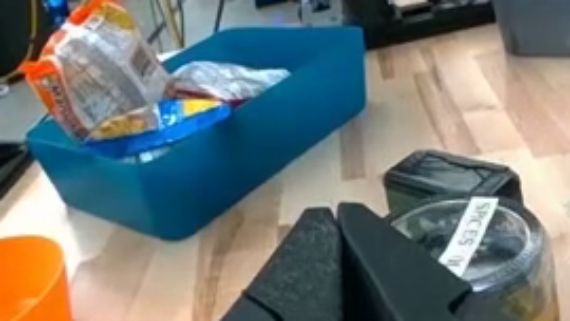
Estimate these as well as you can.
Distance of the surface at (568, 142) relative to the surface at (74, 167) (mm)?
354 millimeters
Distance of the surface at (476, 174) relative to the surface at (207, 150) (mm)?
218 millimeters
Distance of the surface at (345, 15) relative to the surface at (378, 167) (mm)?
285 millimeters
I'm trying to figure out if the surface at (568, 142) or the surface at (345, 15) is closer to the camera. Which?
The surface at (568, 142)
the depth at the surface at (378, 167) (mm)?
505 millimeters
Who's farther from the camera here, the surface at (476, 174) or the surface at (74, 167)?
The surface at (74, 167)
